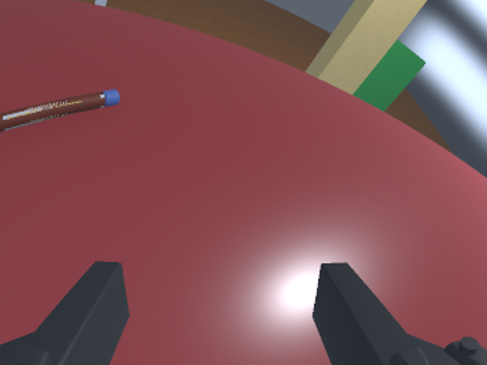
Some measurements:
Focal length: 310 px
How far should you strafe to line up with the surface at (x=115, y=10)?
A. right by 0.114 m
B. left by 0.114 m
B
Is the fingertip distance to the pen shorter than 0.06 m?
A. No
B. Yes
A
fingertips—the surface at (x=166, y=66) distance?
A. 0.484 m
B. 0.723 m
C. 0.324 m
D. 0.217 m
D
Based on the hand-eye camera, up or down to aim at the surface at (x=115, y=10)?
A. up
B. down
A
hmm, the surface at (x=394, y=169)... left of my hand or right?
A. right
B. left
A
What is the forward (approach-axis) distance from the jaw tips to the surface at (x=394, y=169)?
A. 0.434 m
B. 0.242 m
B
